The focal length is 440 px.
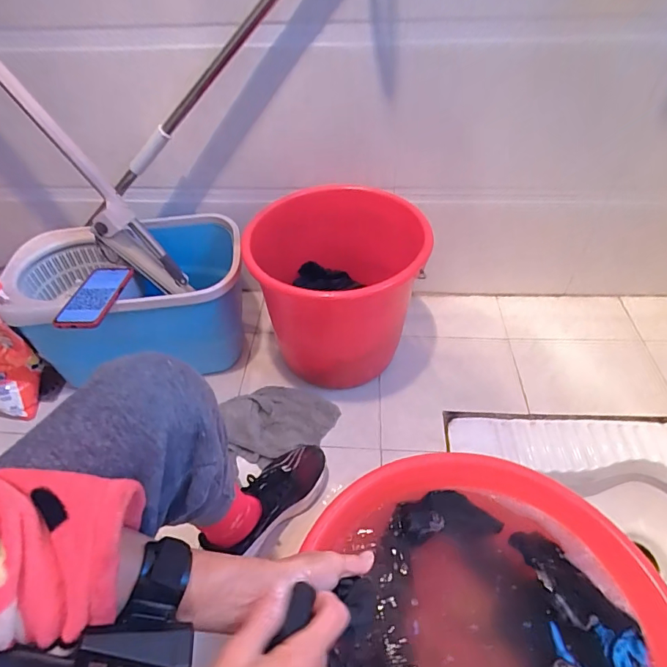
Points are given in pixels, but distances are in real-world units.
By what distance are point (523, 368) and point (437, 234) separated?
0.374 metres

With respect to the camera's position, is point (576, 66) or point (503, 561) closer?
point (503, 561)

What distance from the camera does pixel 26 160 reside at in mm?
1005

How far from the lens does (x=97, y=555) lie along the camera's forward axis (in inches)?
11.20

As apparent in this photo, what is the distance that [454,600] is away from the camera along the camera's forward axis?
0.601 m

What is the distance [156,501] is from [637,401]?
99.6 cm

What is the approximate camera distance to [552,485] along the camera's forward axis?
66.0 centimetres

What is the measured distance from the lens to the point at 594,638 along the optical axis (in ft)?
1.835

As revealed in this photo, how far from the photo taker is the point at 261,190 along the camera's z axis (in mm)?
1037

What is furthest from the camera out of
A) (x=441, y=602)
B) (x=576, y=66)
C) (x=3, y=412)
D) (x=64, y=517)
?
(x=3, y=412)

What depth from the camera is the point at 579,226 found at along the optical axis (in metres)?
1.077

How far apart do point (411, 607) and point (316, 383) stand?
48.3cm

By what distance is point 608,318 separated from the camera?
1.126m

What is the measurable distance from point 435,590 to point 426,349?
0.578 metres

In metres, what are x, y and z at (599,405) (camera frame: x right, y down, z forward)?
(0.571, 0.155, 0.952)

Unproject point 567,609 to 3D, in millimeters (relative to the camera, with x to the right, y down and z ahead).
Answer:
(308, 363, 582)

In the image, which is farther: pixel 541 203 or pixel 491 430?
pixel 541 203

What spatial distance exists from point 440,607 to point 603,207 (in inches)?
36.89

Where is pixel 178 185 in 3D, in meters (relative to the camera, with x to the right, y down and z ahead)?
(-0.367, -0.349, 1.049)

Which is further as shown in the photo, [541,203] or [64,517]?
[541,203]

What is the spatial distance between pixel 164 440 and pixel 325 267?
2.479 ft

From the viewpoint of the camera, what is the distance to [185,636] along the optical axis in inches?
11.76

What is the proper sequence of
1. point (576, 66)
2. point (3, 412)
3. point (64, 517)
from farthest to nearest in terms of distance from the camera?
point (3, 412)
point (576, 66)
point (64, 517)
